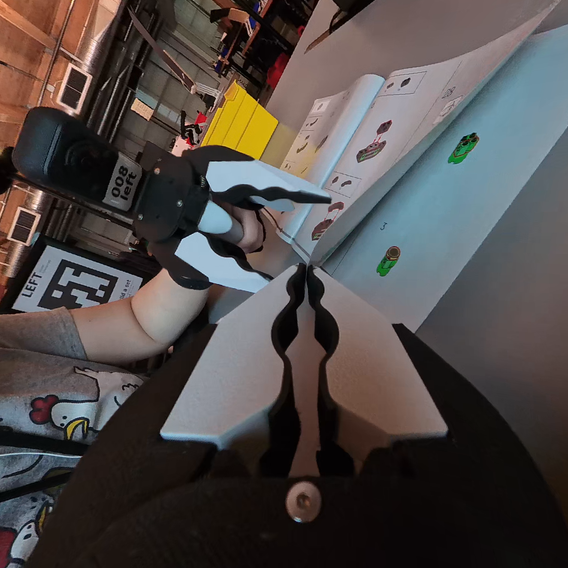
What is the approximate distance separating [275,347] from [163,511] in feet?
0.148

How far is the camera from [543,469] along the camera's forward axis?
8.4 cm

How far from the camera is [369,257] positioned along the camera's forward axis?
19.8 cm

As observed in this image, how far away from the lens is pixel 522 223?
0.389ft

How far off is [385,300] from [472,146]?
96mm

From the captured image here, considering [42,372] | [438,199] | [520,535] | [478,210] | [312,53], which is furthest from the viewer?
[312,53]

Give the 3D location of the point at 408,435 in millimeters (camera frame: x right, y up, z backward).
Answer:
(27, -32, -61)

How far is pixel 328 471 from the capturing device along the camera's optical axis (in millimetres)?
158

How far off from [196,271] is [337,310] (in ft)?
0.508

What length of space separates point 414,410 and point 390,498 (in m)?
0.023

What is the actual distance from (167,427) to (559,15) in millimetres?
243

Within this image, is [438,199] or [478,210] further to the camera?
[438,199]

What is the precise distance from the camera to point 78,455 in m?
0.336

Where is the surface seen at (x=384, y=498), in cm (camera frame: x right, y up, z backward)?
(1.7, -3.6, -4.8)

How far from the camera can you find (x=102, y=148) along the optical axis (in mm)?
217

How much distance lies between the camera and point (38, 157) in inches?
7.32

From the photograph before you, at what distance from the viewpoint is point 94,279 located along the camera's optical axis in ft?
3.215

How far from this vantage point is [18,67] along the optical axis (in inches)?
203.71

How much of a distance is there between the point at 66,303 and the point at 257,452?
104.9 centimetres

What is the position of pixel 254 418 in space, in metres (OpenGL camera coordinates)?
(-0.006, -0.030, -0.068)

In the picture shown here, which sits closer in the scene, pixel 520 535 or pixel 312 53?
pixel 520 535

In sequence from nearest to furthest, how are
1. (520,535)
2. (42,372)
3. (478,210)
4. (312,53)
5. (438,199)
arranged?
(520,535) < (478,210) < (438,199) < (42,372) < (312,53)
